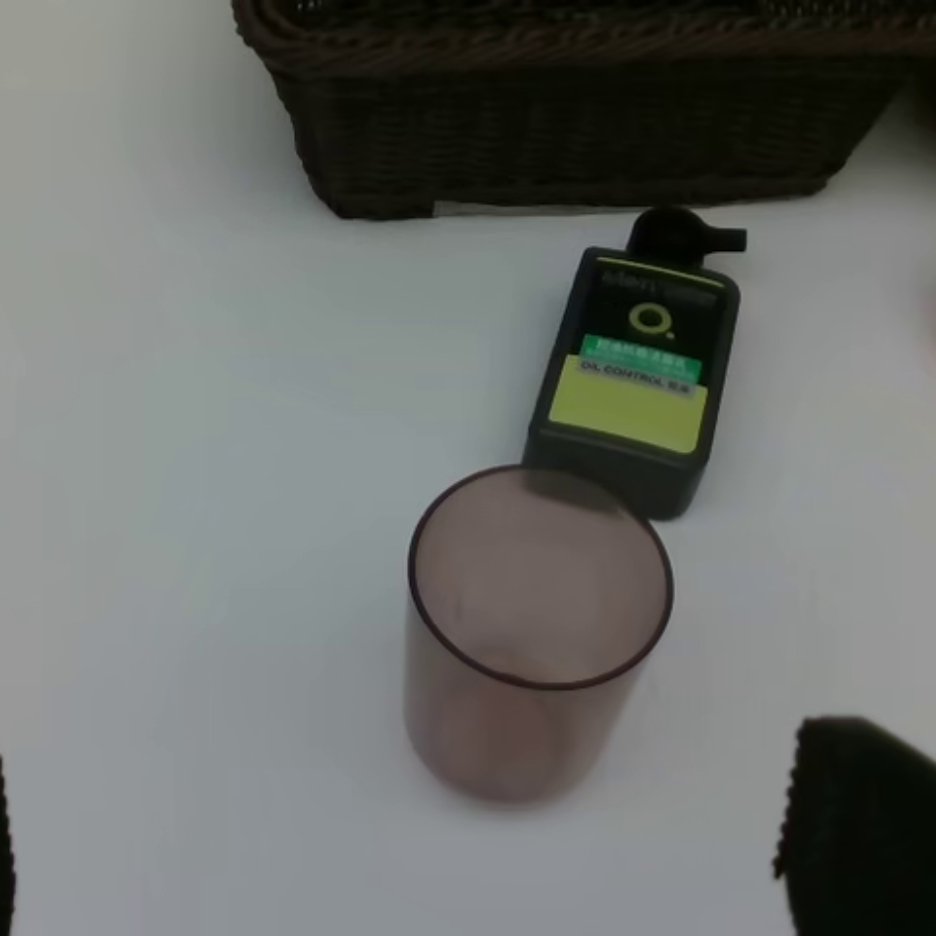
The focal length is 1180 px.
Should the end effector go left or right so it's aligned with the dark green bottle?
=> Right.
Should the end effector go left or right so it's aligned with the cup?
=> Right.
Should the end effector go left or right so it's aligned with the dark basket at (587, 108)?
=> Right.
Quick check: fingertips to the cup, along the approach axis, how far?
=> 228 mm.
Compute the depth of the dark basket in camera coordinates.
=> 484 mm.
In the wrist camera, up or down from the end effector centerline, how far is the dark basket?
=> Up by 24 mm.
